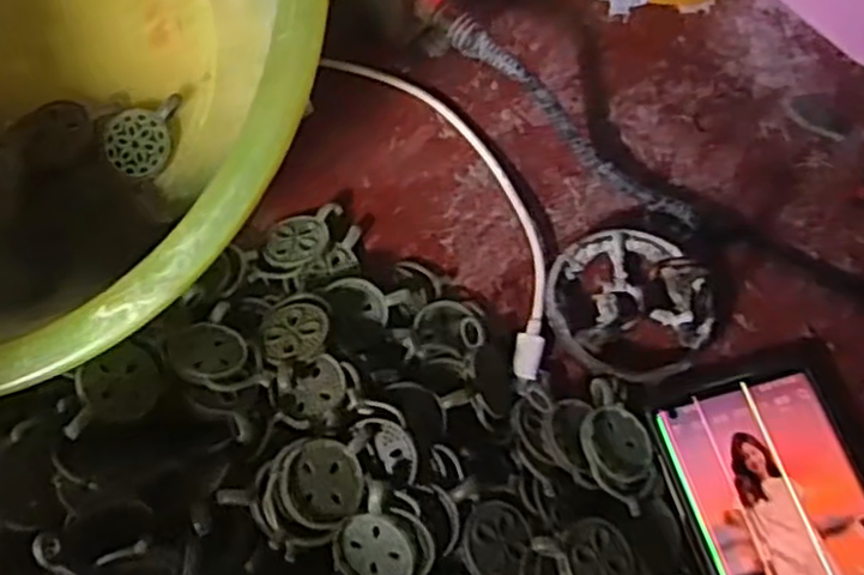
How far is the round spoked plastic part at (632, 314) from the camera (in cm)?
36.2
